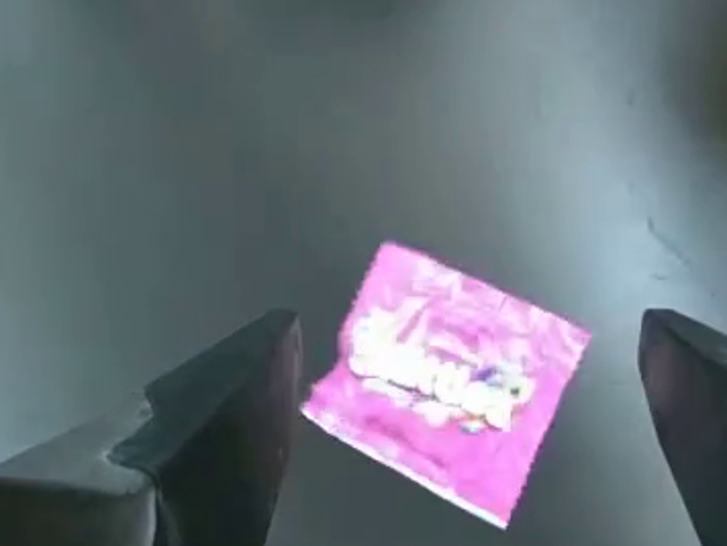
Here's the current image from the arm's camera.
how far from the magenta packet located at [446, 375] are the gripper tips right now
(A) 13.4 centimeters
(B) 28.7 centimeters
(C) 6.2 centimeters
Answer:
A
